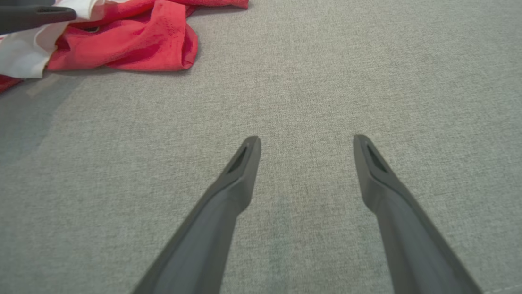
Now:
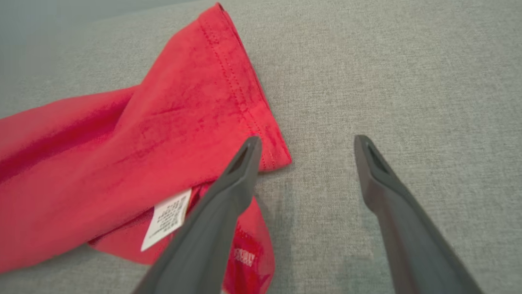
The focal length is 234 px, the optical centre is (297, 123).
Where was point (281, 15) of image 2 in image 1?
out of view
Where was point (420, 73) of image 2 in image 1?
out of view
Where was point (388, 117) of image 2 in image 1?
[271, 6]
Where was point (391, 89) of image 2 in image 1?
out of view
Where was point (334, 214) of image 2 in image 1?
[230, 42]
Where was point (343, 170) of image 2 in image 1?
[239, 27]
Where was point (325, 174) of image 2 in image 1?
[228, 29]
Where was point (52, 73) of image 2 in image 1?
hidden
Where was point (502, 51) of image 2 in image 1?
out of view
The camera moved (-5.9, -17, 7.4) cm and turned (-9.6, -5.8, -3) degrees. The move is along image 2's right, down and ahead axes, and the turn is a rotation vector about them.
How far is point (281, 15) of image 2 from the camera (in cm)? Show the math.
Same point in image 1: out of view, so can't triangulate
Estimated depth ~ 24.7 cm
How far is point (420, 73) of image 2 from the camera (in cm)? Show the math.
Same point in image 1: out of view, so can't triangulate
Estimated depth ~ 17.9 cm
